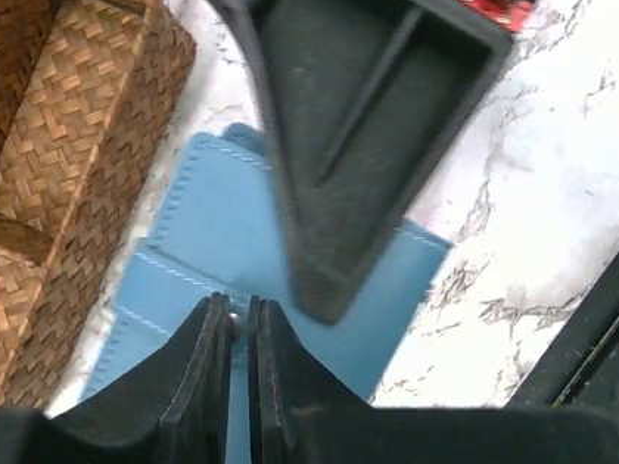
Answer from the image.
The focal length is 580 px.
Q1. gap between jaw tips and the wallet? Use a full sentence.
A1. The wallet sits 0.021 m from the gripper's fingertips.

